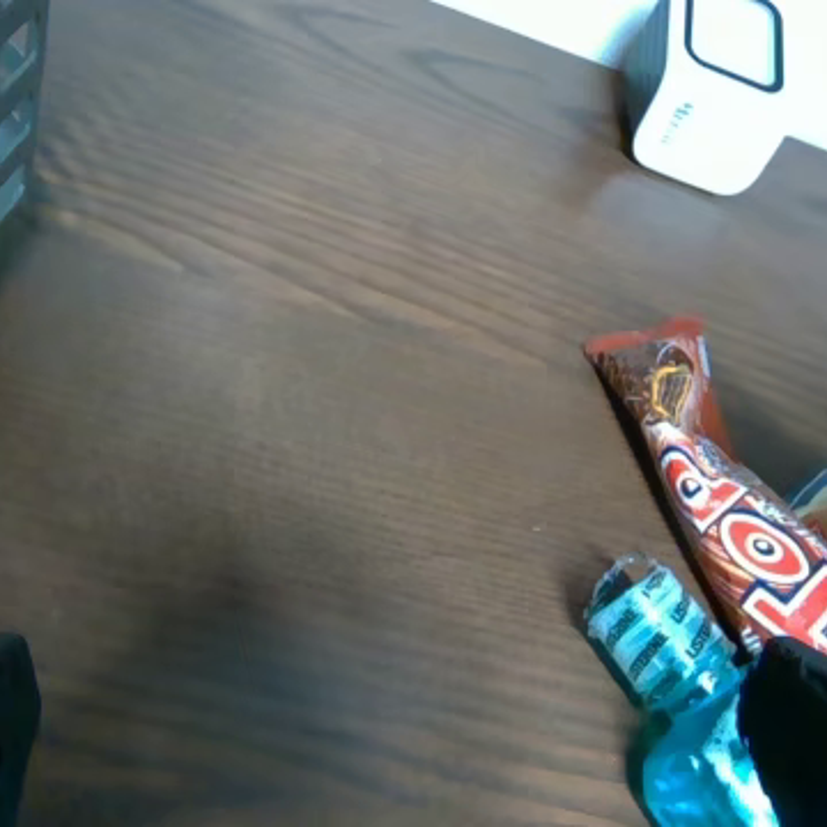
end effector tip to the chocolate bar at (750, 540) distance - 21.3 cm
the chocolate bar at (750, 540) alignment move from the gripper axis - 12.9 cm to the right, 8.4 cm down
